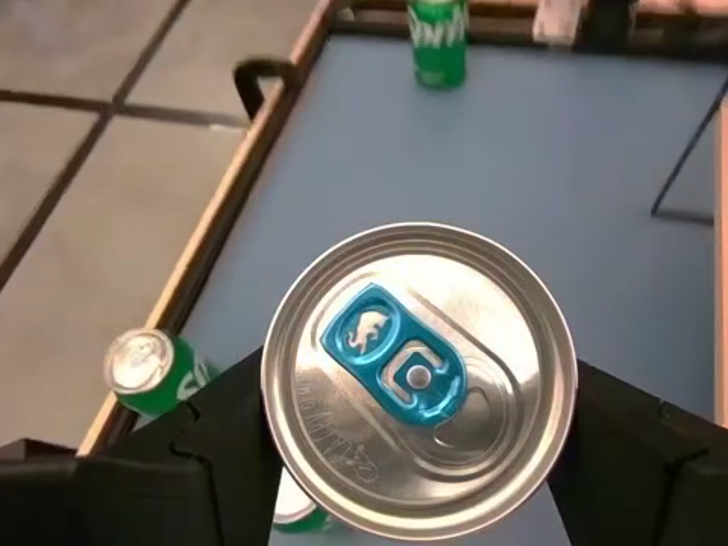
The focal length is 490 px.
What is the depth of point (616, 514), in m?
0.07
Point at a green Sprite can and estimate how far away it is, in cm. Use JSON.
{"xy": [437, 37], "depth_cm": 54.1}
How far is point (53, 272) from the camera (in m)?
1.67
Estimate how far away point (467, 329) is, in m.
0.09
